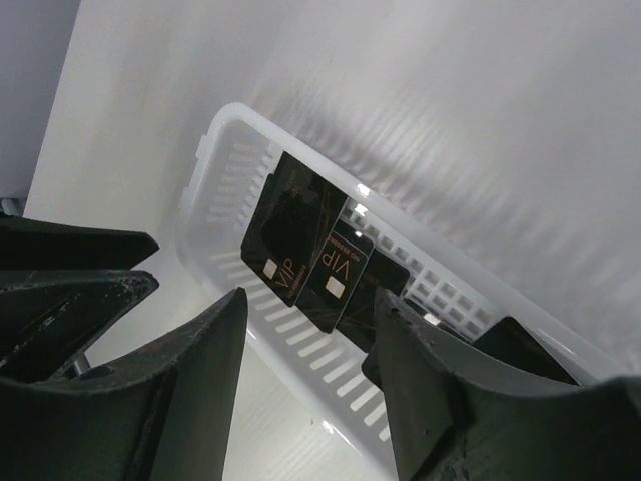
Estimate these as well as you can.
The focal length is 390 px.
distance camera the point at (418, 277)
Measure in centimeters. 19.1 centimeters
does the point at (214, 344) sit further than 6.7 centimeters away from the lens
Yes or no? Yes
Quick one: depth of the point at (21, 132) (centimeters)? 49.9 centimeters
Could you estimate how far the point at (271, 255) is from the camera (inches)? 9.5 inches
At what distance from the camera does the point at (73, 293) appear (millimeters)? 187 millimeters
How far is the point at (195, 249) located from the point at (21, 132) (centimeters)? 42.4 centimeters
